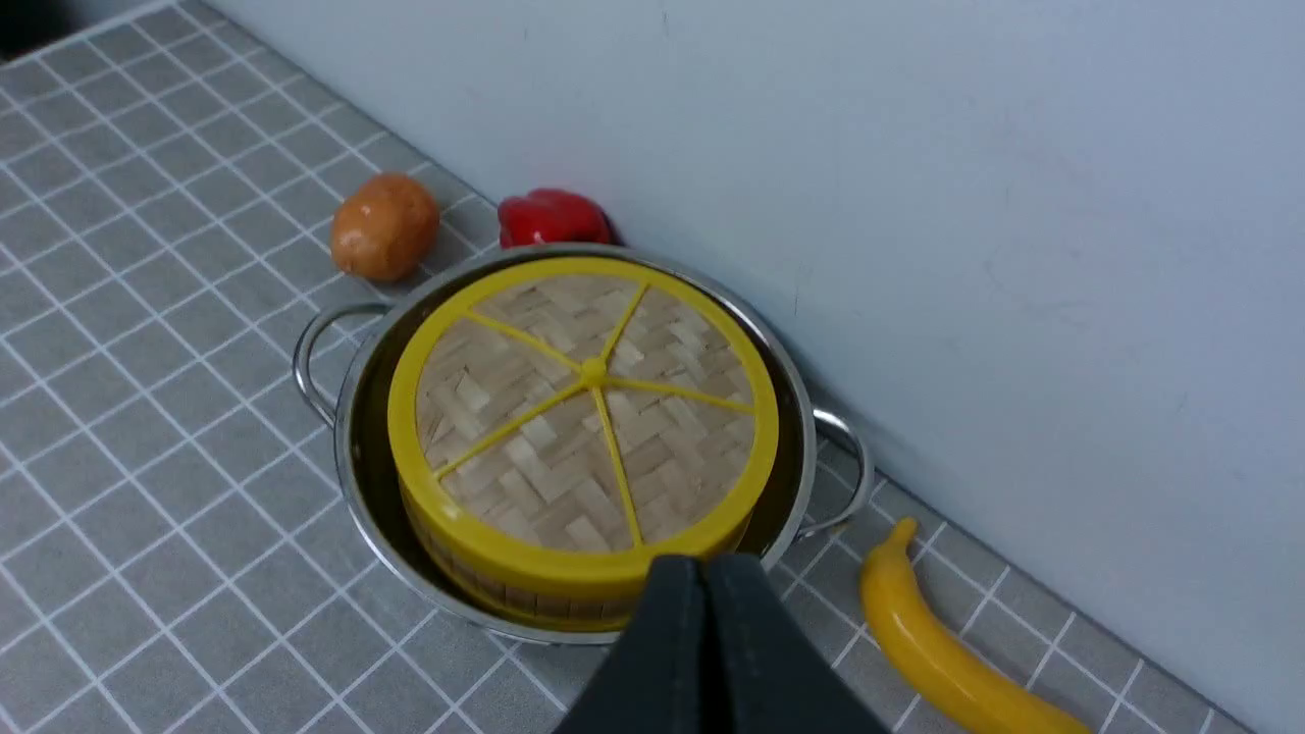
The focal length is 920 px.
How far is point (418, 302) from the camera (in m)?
0.596
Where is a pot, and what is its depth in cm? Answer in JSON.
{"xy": [351, 414], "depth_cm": 53.9}
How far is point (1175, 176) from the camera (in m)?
0.395
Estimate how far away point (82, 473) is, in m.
0.568
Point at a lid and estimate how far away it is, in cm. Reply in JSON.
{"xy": [586, 414], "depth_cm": 51.4}
